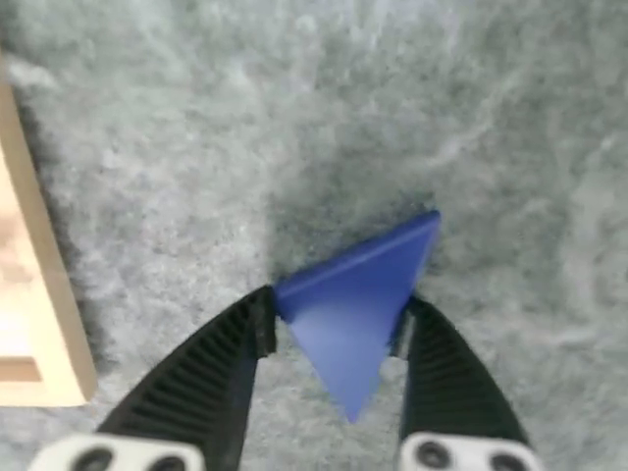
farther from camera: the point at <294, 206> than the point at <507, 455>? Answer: Yes
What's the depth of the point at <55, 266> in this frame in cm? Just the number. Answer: 11.4
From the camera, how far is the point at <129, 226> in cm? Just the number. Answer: 11.1
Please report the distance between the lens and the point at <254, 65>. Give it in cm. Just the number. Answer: 9.4
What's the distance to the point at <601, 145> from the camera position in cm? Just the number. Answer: 9.9
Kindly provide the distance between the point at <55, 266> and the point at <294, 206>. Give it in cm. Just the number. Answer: 6.4
